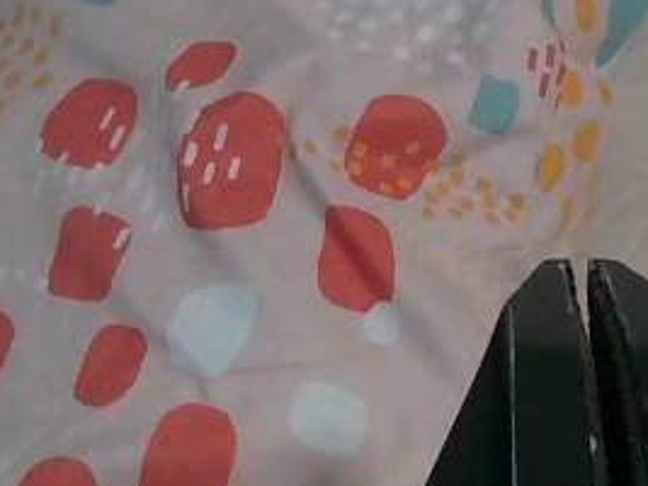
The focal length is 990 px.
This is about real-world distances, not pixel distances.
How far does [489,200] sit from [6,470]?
0.155 metres

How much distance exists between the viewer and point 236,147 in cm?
30.9

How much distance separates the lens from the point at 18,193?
0.327 m

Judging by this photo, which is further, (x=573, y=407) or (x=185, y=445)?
(x=185, y=445)

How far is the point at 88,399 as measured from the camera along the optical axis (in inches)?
11.32

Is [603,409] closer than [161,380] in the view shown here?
Yes

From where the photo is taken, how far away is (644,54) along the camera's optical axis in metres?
0.397

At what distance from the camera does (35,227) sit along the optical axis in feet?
1.046

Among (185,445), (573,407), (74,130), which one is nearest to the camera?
(573,407)

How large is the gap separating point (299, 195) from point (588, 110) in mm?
111

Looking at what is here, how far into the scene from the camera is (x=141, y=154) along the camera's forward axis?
1.051 feet

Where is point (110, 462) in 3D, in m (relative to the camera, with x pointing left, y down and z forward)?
(0.055, 0.058, 0.279)

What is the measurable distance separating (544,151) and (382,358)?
0.091 m

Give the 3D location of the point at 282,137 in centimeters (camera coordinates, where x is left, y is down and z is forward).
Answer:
(1.3, -3.3, 30.9)

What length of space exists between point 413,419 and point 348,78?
0.355 ft

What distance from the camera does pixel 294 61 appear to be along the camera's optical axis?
1.048ft

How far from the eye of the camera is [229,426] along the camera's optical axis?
278 millimetres

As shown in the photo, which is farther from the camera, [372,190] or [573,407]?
[372,190]

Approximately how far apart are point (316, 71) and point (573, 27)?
97 mm

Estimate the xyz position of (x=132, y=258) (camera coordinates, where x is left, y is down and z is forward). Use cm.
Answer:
(5.5, 0.4, 30.4)

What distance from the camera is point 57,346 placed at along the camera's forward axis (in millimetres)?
297

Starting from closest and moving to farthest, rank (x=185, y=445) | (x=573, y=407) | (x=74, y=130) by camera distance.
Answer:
1. (x=573, y=407)
2. (x=185, y=445)
3. (x=74, y=130)

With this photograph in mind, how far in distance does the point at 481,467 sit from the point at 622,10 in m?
0.341
